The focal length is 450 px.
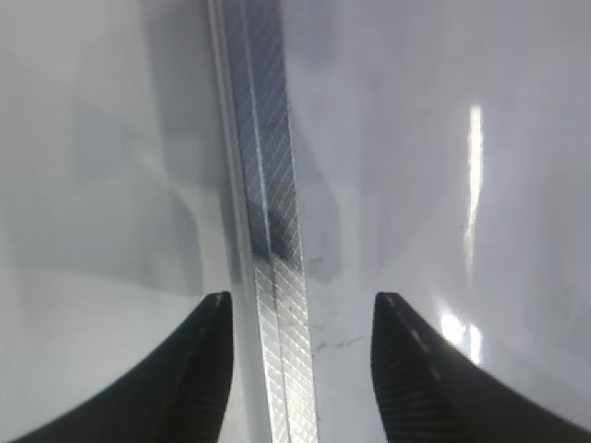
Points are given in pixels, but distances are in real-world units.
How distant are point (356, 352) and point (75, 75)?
114mm

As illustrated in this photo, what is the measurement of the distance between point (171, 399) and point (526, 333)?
0.522 feet

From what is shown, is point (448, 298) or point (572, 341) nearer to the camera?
point (448, 298)

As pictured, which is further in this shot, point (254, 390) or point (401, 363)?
point (254, 390)

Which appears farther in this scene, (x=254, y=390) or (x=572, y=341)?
(x=572, y=341)

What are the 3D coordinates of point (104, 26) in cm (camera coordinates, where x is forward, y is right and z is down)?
(10.3, -4.3, -4.1)

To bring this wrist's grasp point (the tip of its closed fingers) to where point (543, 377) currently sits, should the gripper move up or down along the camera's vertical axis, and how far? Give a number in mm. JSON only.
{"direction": "down", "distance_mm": 37}

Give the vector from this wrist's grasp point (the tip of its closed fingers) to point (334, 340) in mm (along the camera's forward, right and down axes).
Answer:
(25, 10, 7)

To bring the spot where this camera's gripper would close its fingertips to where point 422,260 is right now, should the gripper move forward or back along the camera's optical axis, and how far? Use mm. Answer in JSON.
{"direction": "forward", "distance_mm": 33}

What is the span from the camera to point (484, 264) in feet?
0.54

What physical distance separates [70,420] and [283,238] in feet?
0.24

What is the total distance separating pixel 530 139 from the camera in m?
0.16

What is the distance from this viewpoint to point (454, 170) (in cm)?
15.1

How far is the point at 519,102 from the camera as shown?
0.16 metres

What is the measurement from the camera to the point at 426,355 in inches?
3.38

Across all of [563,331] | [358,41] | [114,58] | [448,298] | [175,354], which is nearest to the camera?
[175,354]

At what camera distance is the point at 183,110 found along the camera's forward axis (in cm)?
11.4

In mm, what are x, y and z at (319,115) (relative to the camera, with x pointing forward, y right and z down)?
(128, 7, -25)

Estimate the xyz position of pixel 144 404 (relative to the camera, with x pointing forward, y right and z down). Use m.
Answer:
(0.069, -0.023, 0.030)

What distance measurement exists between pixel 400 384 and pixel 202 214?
6.3cm

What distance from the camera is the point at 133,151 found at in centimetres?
11.1

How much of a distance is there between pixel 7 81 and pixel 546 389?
0.22 m

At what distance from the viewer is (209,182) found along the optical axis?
0.393ft

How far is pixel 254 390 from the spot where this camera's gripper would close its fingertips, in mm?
31

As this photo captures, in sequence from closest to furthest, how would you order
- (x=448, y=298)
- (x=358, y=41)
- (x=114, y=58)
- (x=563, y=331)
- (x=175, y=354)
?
(x=175, y=354)
(x=114, y=58)
(x=358, y=41)
(x=448, y=298)
(x=563, y=331)

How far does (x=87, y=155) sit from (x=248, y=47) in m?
0.05

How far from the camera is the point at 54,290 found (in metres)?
0.11
